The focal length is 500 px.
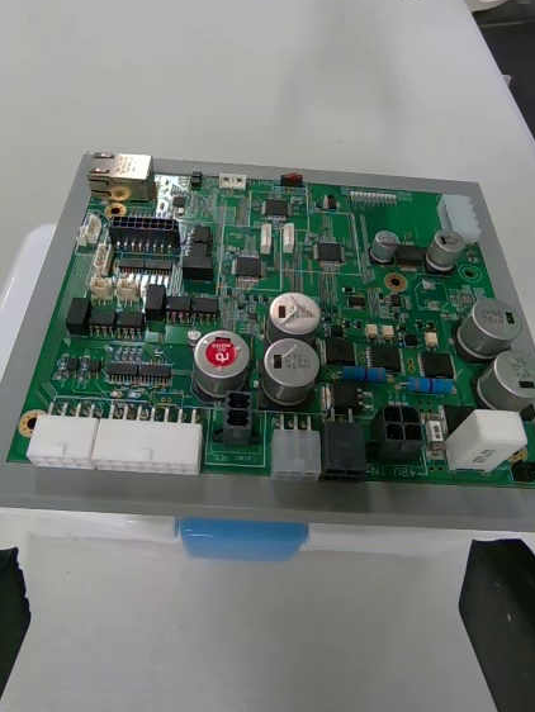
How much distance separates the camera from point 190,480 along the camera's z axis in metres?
0.154

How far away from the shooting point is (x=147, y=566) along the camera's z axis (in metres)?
0.285

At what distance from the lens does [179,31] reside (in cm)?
61.4

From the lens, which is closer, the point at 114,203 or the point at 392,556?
the point at 114,203

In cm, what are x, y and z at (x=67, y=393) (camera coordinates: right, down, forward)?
(-6.6, 1.2, 16.4)

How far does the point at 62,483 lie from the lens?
149 millimetres

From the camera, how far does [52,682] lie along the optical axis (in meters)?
0.252

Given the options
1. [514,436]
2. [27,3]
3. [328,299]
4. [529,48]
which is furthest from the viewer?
[529,48]

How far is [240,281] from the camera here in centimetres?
19.6

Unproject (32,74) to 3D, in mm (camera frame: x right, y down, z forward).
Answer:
(-266, -320, 540)

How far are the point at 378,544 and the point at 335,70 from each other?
54.4 centimetres

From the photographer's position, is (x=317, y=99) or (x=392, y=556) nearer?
(x=392, y=556)

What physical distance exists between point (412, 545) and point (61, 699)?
0.193 metres

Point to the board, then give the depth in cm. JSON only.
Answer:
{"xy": [282, 340], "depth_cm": 16.3}

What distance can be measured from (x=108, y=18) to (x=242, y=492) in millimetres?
701

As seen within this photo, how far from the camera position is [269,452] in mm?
160

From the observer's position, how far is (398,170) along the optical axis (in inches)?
19.30

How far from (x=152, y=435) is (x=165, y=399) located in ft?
0.063
